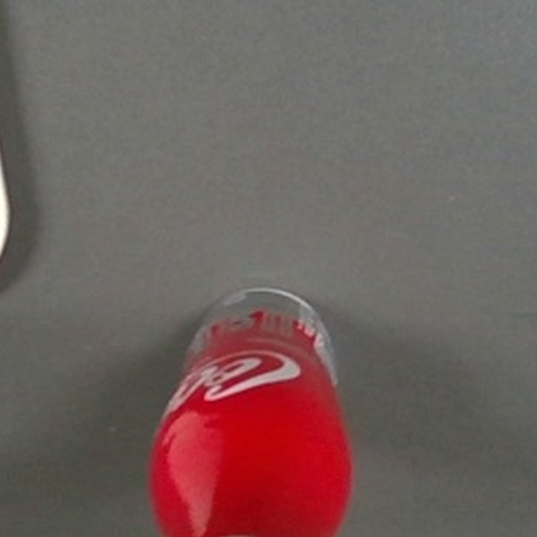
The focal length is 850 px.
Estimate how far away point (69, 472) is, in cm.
32.9
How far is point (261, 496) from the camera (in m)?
0.176
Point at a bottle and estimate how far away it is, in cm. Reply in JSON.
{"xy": [250, 456], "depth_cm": 18.7}
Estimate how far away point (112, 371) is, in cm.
31.7
